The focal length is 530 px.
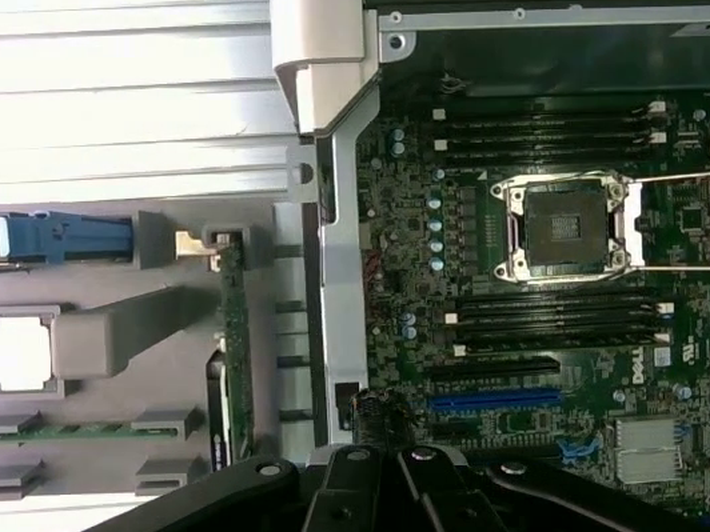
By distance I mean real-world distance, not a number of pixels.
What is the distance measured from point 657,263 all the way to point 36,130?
0.447 metres

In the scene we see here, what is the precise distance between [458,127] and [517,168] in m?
0.050

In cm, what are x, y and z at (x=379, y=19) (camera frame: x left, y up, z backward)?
(-1.0, 9.8, -20.5)

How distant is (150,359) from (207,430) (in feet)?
0.212

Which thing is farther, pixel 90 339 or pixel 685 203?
pixel 685 203

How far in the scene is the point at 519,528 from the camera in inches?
3.87

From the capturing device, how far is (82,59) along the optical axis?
0.366 m

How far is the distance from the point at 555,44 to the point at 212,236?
22.1cm

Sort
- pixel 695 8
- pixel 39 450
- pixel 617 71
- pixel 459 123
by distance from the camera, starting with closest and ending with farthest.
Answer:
pixel 695 8, pixel 617 71, pixel 459 123, pixel 39 450

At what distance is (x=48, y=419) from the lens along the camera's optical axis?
1.220ft

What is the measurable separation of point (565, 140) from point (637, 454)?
22.4cm

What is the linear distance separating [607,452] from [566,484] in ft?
1.052

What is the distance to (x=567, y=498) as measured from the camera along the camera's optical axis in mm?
92

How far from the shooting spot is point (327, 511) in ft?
0.282

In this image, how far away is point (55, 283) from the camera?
1.203 ft

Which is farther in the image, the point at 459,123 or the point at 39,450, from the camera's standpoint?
the point at 39,450

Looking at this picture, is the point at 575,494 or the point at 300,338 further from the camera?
the point at 300,338

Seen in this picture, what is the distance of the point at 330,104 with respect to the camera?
20.8cm

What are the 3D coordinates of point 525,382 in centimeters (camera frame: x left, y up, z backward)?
(-11.9, -8.1, -36.6)

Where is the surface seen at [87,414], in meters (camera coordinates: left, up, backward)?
(0.190, -0.105, -0.373)

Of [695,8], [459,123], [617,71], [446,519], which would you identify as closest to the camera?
[446,519]

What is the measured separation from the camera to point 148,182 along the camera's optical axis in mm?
371

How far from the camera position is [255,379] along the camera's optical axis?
14.74 inches
